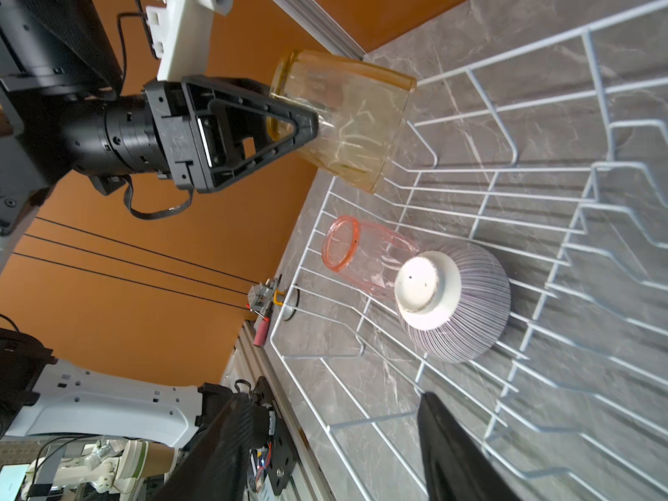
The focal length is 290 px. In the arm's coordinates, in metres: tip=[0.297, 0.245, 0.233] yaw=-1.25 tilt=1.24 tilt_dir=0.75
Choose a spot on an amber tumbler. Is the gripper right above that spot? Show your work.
Amber tumbler: at (342, 125)
Going straight down, the gripper lands at: (563, 423)
Gap right in the image ≈ -0.010 m
Gap up in the image ≈ 0.161 m
Image right, in the arm's axes = (cos(yaw), sin(yaw)) = (cos(-1.25), sin(-1.25)) = (0.315, -0.949)
Image up, in the arm's axes = (-sin(yaw), cos(yaw)) = (0.949, 0.315)
Move = gap right × image right + gap up × image up = -0.010 × (0.315, -0.949) + 0.161 × (0.949, 0.315) = (0.150, 0.060) m
Target = tip + move = (0.297, 0.245) + (0.150, 0.060) = (0.447, 0.305) m
Distance to move = √(0.150² + 0.060²) = 0.162 m
Lined up (within 0.02 m)? 0.162 ≥ 0.02, so no
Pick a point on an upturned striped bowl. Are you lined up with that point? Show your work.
Upturned striped bowl: at (457, 301)
Going straight down, the gripper lands at: (563, 423)
Gap right in the image ≈ -0.026 m
Gap up in the image ≈ 0.081 m
Image right, in the arm's axes = (cos(yaw), sin(yaw)) = (cos(-1.25), sin(-1.25)) = (0.315, -0.949)
Image up, in the arm's axes = (-sin(yaw), cos(yaw)) = (0.949, 0.315)
Move = gap right × image right + gap up × image up = -0.026 × (0.315, -0.949) + 0.081 × (0.949, 0.315) = (0.069, 0.050) m
Target = tip + move = (0.297, 0.245) + (0.069, 0.050) = (0.366, 0.295) m
Distance to move = √(0.069² + 0.050²) = 0.085 m
Lined up (within 0.02 m)? 0.085 ≥ 0.02, so no
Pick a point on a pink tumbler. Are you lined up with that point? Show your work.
Pink tumbler: at (360, 255)
Going straight down, the gripper lands at: (563, 423)
Gap right in the image ≈ -0.106 m
Gap up in the image ≈ 0.148 m
Image right, in the arm's axes = (cos(yaw), sin(yaw)) = (cos(-1.25), sin(-1.25)) = (0.315, -0.949)
Image up, in the arm's axes = (-sin(yaw), cos(yaw)) = (0.949, 0.315)
Move = gap right × image right + gap up × image up = -0.106 × (0.315, -0.949) + 0.148 × (0.949, 0.315) = (0.107, 0.147) m
Target = tip + move = (0.297, 0.245) + (0.107, 0.147) = (0.404, 0.392) m
Distance to move = √(0.107² + 0.147²) = 0.182 m
Lined up (within 0.02 m)? 0.182 ≥ 0.02, so no
